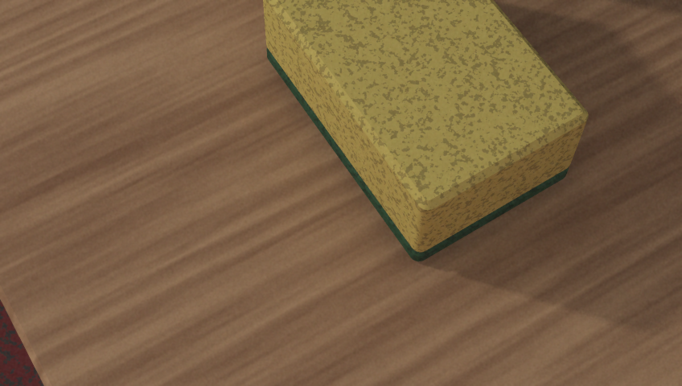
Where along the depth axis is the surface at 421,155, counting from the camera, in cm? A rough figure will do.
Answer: 34 cm, roughly.
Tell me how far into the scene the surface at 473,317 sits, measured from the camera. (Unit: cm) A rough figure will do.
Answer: About 36 cm.
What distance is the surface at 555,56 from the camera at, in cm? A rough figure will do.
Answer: Approximately 40 cm.
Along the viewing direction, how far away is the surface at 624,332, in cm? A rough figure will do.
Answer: Estimated at 36 cm.
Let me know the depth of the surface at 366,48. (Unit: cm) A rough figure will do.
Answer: Close to 36 cm.
